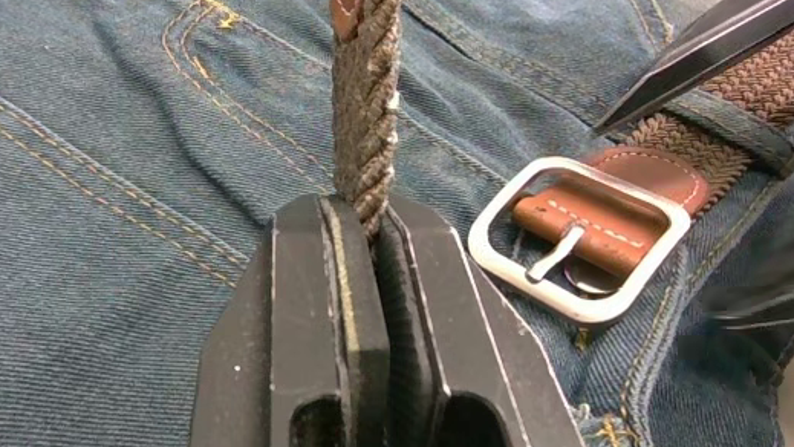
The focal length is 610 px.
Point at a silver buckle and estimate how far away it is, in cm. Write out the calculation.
Pixel: (530, 280)
Edges: (501, 191), (649, 276)
Span in the image = sqrt((649 - 501)^2 + (276 - 191)^2) = 171 px
Physical span: about 4.3 cm
Depth = focal length * physical span / span in the image = 610 * 4.3 / 171 = 15.3 cm
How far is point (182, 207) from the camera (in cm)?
17.3
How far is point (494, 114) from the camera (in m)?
0.21
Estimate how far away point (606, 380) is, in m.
0.13
